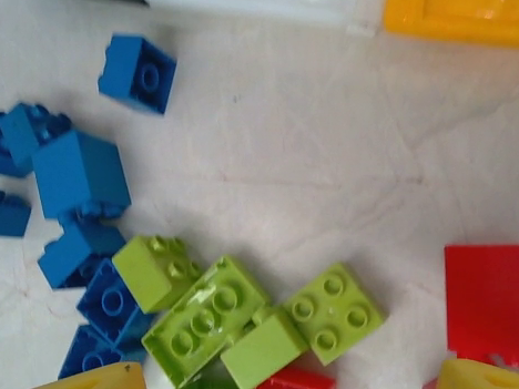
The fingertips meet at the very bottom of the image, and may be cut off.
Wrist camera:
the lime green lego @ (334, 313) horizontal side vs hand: Right.
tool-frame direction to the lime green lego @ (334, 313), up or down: Down.
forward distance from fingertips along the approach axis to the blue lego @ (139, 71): 16.2cm.
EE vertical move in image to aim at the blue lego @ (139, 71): Up.
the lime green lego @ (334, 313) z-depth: 18.2cm.
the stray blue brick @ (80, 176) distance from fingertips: 17.2cm.
